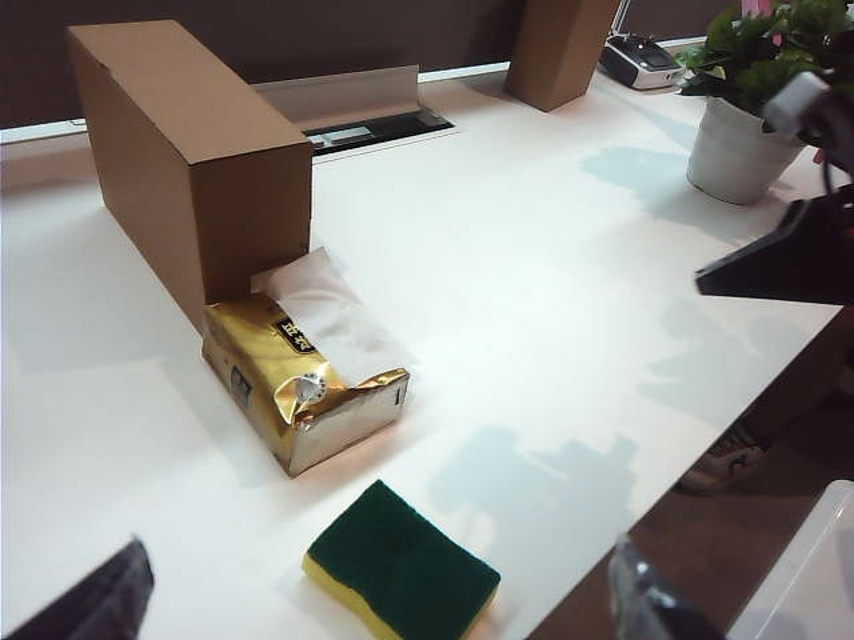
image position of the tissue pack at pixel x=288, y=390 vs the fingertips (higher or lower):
higher
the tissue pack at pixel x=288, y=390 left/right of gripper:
left
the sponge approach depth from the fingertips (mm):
176
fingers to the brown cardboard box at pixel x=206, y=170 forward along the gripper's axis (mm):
326
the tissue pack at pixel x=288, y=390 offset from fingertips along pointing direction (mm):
275
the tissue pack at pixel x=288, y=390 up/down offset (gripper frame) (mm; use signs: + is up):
-163
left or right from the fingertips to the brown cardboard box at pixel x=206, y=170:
left
